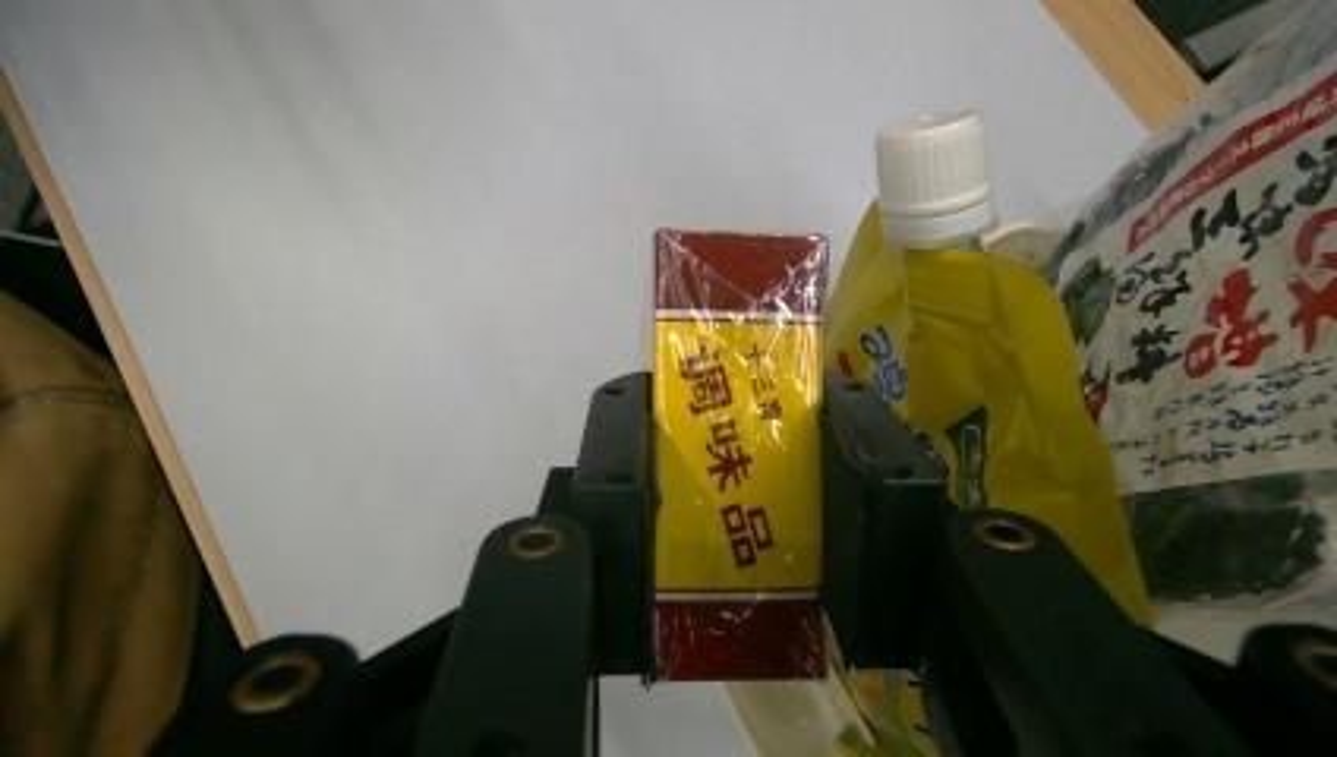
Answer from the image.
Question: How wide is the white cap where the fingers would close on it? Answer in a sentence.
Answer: The white cap is roughly 1.9 centimeters across.

